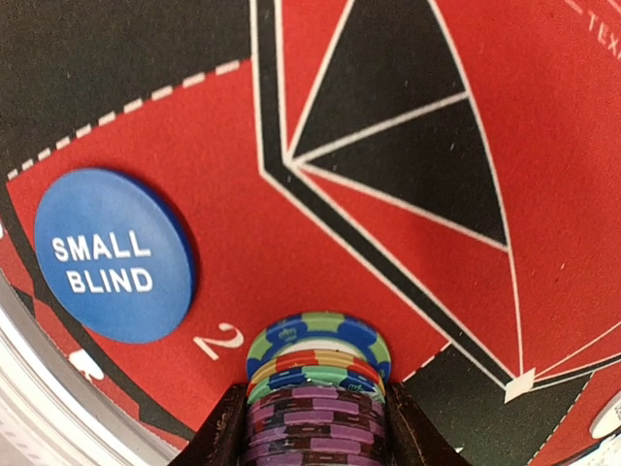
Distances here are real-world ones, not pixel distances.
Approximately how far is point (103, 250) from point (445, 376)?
102 mm

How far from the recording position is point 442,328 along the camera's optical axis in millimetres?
83

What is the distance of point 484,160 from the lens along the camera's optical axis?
67mm

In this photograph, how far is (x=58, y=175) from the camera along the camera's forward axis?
66 mm

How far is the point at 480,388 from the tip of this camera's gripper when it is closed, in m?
0.056

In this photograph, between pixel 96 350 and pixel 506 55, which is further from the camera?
pixel 96 350

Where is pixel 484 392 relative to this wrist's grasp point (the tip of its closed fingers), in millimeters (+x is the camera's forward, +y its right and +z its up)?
(1, 58, -3)

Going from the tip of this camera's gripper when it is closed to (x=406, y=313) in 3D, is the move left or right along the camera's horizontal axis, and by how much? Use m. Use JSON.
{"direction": "right", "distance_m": 0.023}

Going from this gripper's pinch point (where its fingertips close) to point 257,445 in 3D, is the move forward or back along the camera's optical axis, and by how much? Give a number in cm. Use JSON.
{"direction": "back", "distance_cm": 3.4}

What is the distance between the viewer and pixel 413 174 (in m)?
0.068

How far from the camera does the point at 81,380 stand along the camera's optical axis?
10.3 cm

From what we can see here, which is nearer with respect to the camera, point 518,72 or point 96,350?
point 518,72

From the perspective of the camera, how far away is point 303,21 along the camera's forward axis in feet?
0.185

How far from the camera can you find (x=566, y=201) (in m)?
0.070

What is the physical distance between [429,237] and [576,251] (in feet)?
0.167

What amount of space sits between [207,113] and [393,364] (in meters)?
0.080

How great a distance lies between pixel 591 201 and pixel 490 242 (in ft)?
0.119

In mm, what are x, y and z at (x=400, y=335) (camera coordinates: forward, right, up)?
(83, 24, -28)

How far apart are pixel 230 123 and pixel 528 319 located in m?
0.098

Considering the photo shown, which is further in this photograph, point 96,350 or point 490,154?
point 96,350

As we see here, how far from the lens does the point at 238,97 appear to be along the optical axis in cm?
6.2

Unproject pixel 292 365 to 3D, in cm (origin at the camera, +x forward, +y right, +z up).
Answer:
(7.2, -0.4, -3.1)

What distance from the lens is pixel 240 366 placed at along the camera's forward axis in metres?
0.087

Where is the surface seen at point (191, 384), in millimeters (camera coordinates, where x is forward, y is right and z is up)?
(90, -37, -47)

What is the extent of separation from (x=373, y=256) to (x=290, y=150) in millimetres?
30
